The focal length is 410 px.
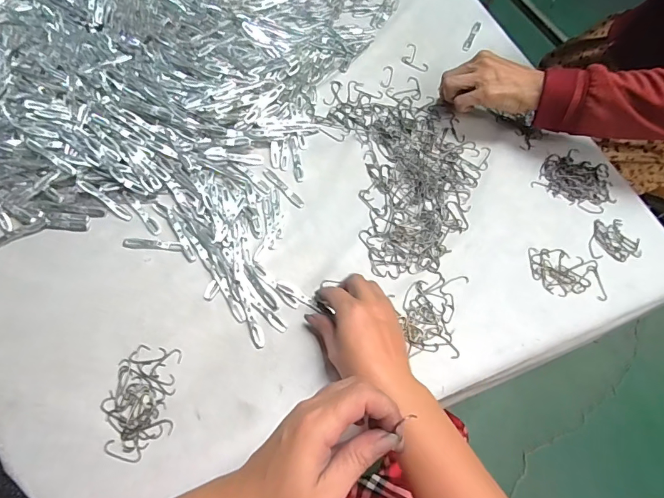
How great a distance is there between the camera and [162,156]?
494 millimetres

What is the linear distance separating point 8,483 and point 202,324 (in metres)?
0.196

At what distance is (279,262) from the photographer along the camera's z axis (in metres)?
0.458

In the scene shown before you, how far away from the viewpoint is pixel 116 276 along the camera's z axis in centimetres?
43.0

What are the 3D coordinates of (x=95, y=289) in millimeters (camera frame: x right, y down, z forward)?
(-241, 41, 420)

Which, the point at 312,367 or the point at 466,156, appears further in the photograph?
the point at 466,156

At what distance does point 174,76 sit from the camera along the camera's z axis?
0.533m

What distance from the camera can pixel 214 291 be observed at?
0.434m

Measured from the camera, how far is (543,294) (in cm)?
46.9

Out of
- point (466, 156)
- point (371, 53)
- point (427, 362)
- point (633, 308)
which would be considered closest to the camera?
point (427, 362)

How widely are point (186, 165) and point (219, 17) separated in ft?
0.895

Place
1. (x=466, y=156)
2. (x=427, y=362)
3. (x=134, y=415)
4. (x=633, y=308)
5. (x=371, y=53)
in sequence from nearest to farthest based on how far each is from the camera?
1. (x=134, y=415)
2. (x=427, y=362)
3. (x=633, y=308)
4. (x=466, y=156)
5. (x=371, y=53)

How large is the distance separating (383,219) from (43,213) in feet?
1.260

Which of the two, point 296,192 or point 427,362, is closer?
point 427,362

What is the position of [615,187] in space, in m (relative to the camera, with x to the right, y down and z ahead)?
(0.373, -0.081, 0.542)

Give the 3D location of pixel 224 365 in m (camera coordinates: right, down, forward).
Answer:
(-0.106, 0.115, 0.406)

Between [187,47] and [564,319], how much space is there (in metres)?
0.593

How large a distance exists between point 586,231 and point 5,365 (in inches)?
25.26

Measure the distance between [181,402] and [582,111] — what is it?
1.774ft

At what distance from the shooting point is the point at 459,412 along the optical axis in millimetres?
1174

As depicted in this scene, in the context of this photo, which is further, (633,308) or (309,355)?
(633,308)

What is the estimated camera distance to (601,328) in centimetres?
46.2

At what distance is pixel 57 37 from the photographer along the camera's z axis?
555mm
